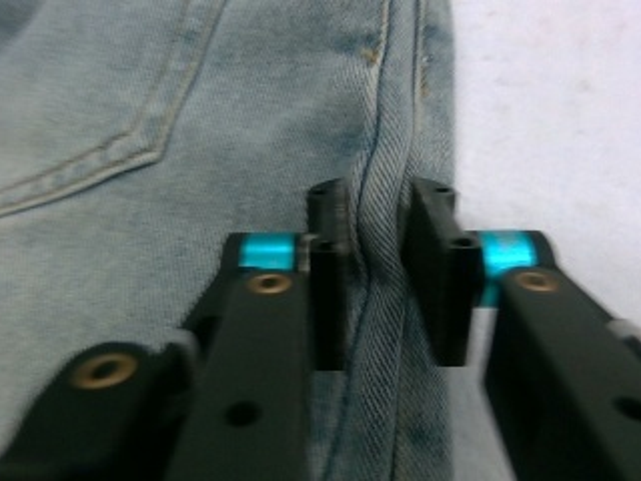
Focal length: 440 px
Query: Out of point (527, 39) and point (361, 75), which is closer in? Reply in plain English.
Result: Point (361, 75) is closer.
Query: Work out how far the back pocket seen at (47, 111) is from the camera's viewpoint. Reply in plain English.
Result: It's 0.145 metres away.
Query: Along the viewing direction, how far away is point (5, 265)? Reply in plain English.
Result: The depth is 0.121 metres.
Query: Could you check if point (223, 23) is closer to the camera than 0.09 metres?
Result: no
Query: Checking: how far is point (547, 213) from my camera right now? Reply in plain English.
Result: 0.114 metres, roughly.
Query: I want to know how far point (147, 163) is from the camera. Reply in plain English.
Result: I'd say 0.128 metres.
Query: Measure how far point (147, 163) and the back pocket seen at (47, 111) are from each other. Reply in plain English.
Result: Just about 0.047 metres.
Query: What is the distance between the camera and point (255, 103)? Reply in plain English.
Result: It's 0.130 metres away.
